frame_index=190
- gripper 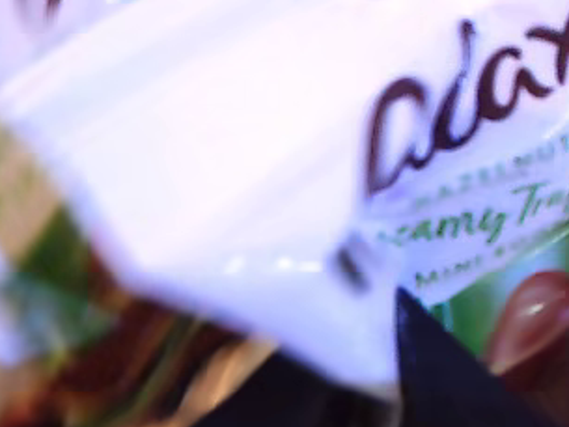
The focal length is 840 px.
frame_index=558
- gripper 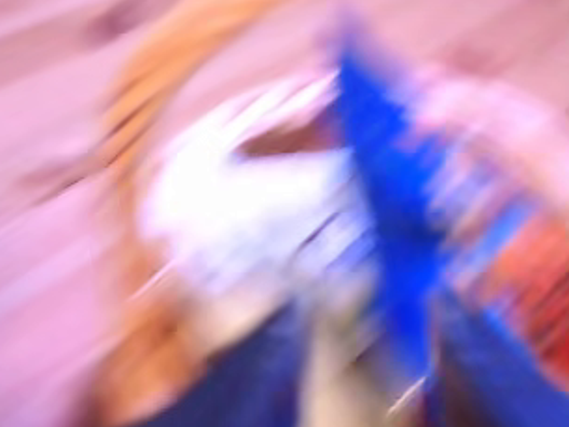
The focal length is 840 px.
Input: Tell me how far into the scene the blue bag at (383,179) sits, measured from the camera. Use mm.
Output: Approximately 225 mm
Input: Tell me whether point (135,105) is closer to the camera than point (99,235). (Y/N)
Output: Y
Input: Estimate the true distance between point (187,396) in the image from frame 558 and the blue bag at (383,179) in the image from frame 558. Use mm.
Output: Approximately 133 mm
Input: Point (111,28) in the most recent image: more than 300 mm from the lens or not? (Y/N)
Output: Y
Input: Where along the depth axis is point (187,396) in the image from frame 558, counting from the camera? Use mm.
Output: Approximately 101 mm
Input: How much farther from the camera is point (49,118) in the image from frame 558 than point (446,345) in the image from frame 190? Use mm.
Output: 367 mm
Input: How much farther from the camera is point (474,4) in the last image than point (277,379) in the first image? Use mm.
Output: 478 mm
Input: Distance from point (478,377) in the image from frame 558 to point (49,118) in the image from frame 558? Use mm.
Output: Approximately 413 mm
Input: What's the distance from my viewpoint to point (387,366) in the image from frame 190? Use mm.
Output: Approximately 113 mm
